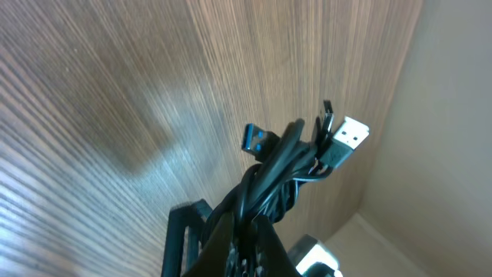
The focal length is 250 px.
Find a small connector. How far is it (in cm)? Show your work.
Pixel: (260, 141)
Endpoints: (249, 152), (264, 131)
Apparent size = sqrt((264 - 249)**2 + (152 - 131)**2) = 26 px
Actual size ~ 1.3 cm
Depth = focal length * actual size / apparent size = 250 * 1.3 / 26 = 12.5 cm
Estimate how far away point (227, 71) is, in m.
0.256
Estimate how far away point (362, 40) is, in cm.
36.1
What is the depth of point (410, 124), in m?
0.546
